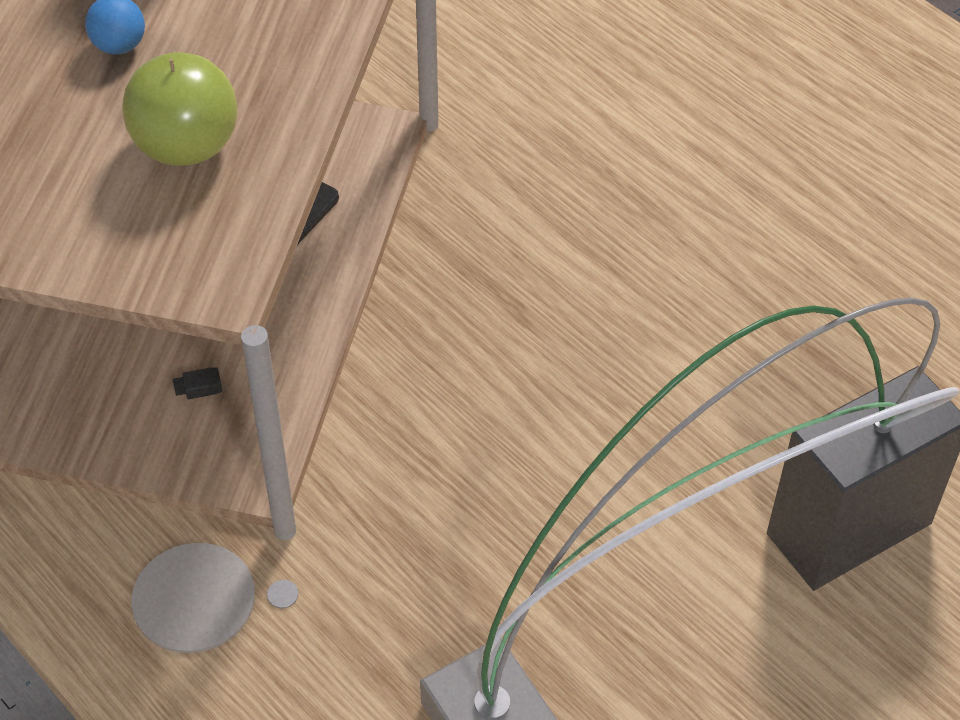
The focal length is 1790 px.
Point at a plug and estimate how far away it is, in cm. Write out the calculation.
Position in the image: (198, 383)
Endpoints: (174, 388), (219, 379)
Size in the image = √((219 - 174)² + (388 - 379)²) = 46 px
Real size ≈ 3.6 cm
Depth = focal length × real size / size in the image = 1790 × 3.6 / 46 = 140.1 cm
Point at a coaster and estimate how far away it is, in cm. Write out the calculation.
Position in the image: (193, 597)
Endpoints: (131, 598), (254, 598)
Size in the image = 254 - 131 = 123 px
Real size ≈ 9.0 cm
Depth = focal length × real size / size in the image = 1790 × 9.0 / 123 = 131.0 cm
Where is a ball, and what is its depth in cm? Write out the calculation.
Position in the image: (115, 25)
Endpoints: (85, 27), (144, 27)
Size in the image = 144 - 85 = 59 px
Real size ≈ 4.2 cm
Depth = focal length × real size / size in the image = 1790 × 4.2 / 59 = 127.4 cm
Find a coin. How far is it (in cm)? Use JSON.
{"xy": [282, 594], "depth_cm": 131.8}
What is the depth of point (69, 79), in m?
1.302
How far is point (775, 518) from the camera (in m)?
1.326
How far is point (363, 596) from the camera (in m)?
1.320
